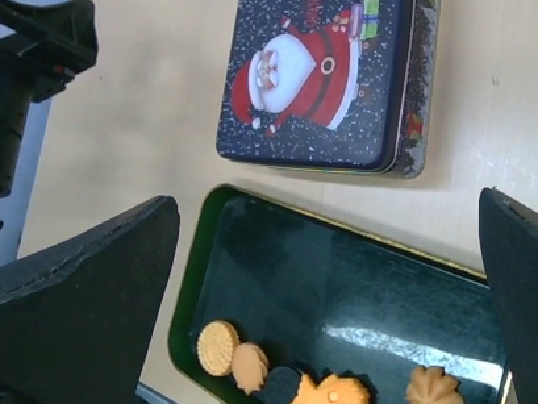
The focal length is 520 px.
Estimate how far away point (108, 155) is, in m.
0.642
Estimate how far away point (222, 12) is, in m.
0.571
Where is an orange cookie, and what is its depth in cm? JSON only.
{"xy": [217, 338], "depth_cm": 47.1}
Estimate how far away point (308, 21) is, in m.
0.411
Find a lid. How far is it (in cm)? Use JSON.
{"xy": [320, 48], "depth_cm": 39.9}
